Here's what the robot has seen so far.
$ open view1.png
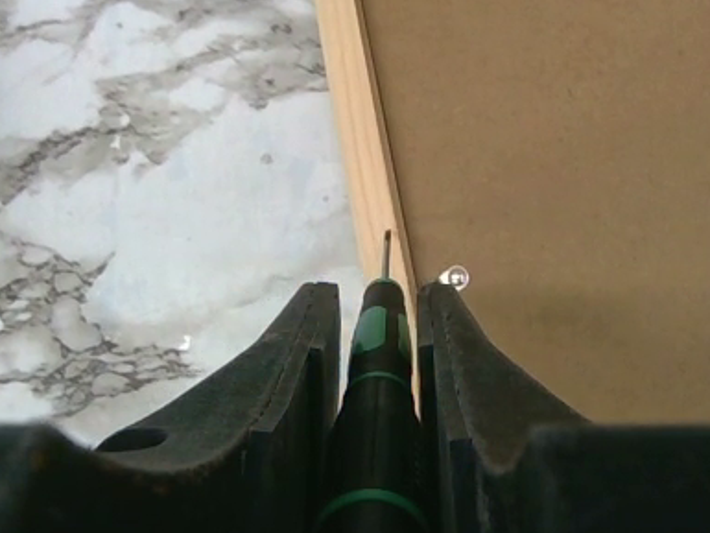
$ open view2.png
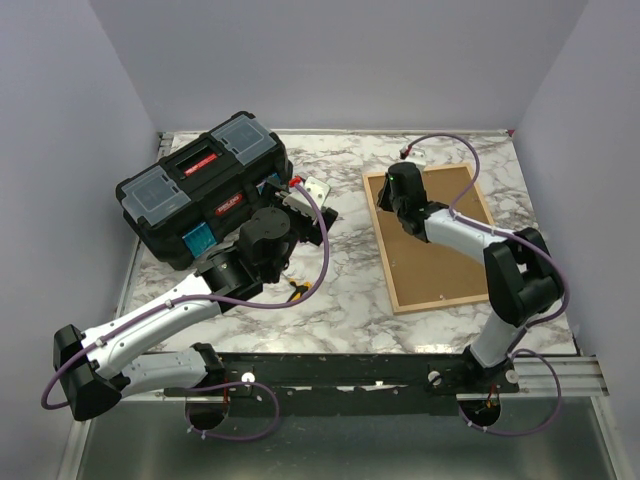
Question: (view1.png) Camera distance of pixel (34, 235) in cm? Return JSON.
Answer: {"estimate_cm": 29.8}

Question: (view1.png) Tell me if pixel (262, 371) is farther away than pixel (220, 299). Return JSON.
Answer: {"estimate": false}

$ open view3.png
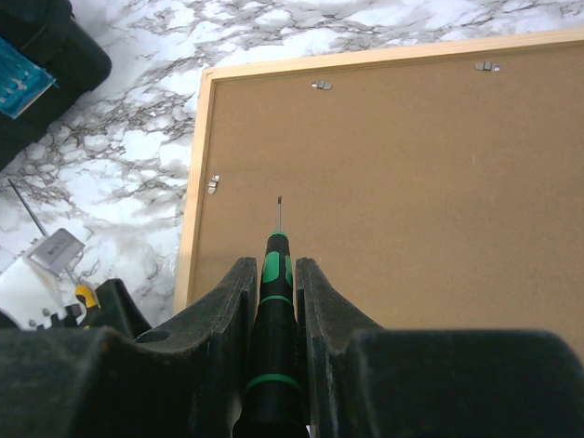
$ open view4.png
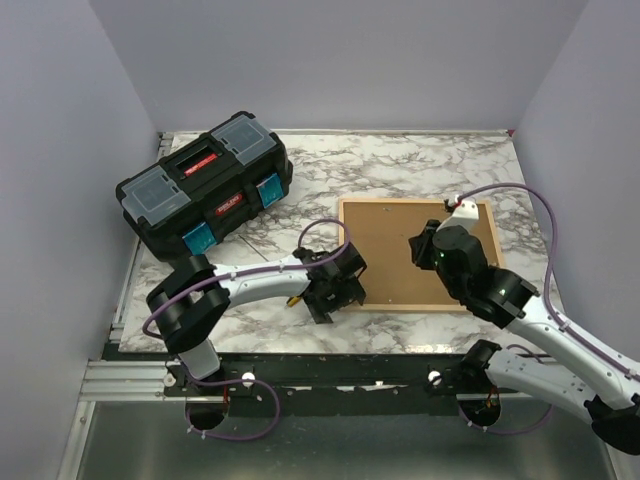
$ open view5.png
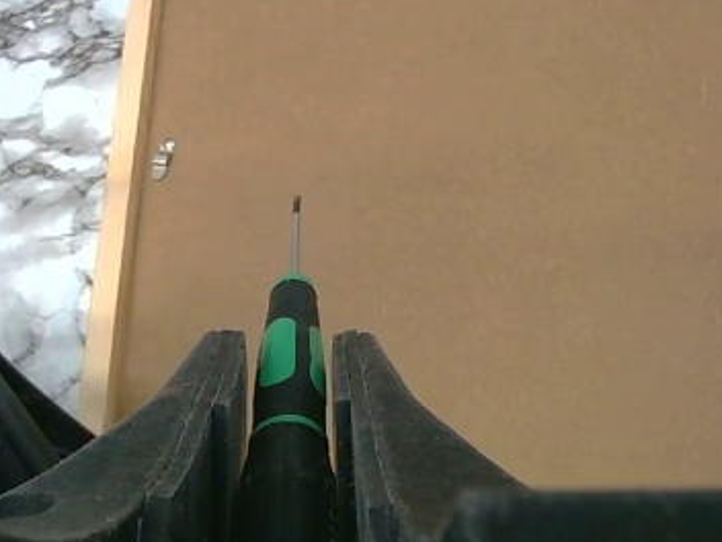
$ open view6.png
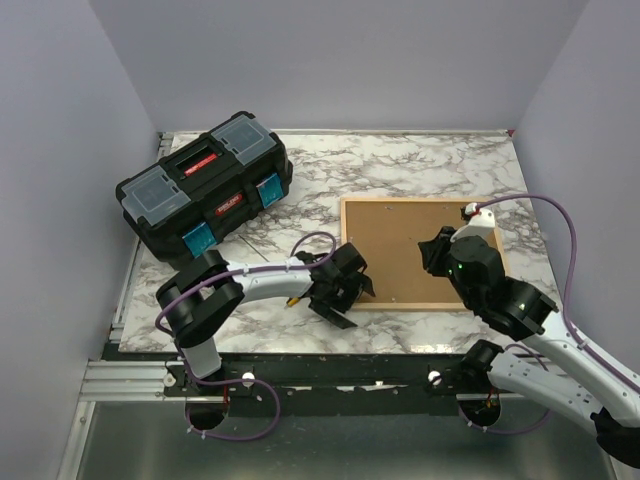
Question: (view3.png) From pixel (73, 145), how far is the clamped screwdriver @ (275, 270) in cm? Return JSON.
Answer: {"estimate_cm": 43.9}

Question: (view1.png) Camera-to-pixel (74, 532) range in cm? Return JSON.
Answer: {"estimate_cm": 3.3}

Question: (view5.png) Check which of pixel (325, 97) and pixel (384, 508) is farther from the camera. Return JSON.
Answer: {"estimate": "pixel (325, 97)"}

